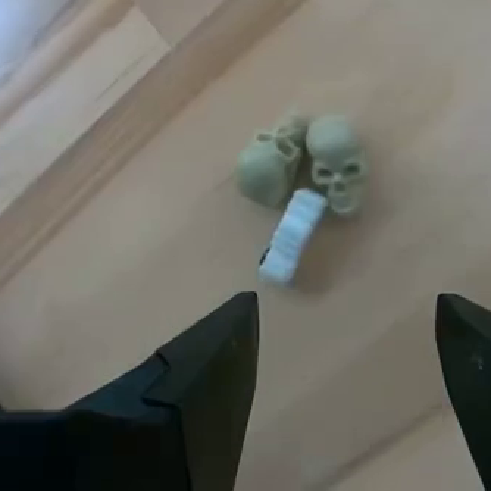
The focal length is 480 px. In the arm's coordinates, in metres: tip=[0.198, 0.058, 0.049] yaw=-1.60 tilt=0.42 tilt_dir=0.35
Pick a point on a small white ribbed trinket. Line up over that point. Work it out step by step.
Small white ribbed trinket: at (294, 237)
Going straight down, the gripper lands at: (362, 291)
Gap right in the image ≈ -0.023 m
Gap up in the image ≈ 0.018 m
Image right, in the arm's axes = (cos(yaw), sin(yaw)) = (cos(-1.60), sin(-1.60)) = (-0.029, -1.000)
Image up, in the arm's axes = (-sin(yaw), cos(yaw)) = (1.000, -0.029)
Move = gap right × image right + gap up × image up = -0.023 × (-0.029, -1.000) + 0.018 × (1.000, -0.029) = (0.019, 0.022) m
Goal = tip + move = (0.198, 0.058) + (0.019, 0.022) = (0.217, 0.080) m
Length of the move = √(0.019² + 0.022²) = 0.029 m
Lined up before the move (within 0.02 m)? 0.029 ≥ 0.02, so no
